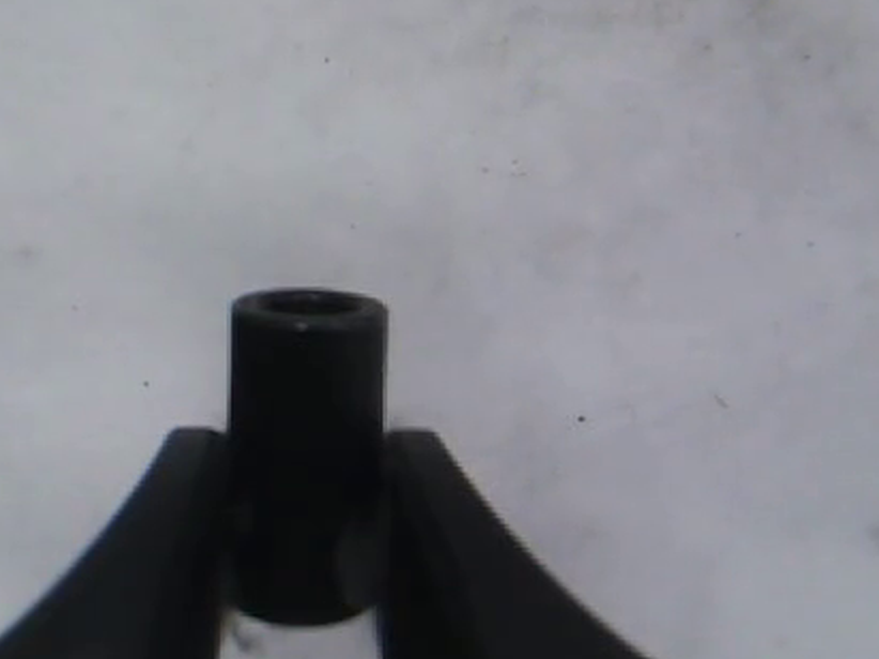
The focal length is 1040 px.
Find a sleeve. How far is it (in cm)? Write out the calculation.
Position in the image: (309, 369)
Endpoints: (305, 626), (308, 290)
Apparent span = √((308 − 305)² + (626 − 290)²) = 336 px
True span ≈ 3.7 cm
Depth = focal length × true span / apparent span = 1040 × 3.7 / 336 = 11.5 cm
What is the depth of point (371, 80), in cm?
27.8
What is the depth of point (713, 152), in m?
0.289
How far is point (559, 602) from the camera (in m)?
0.082
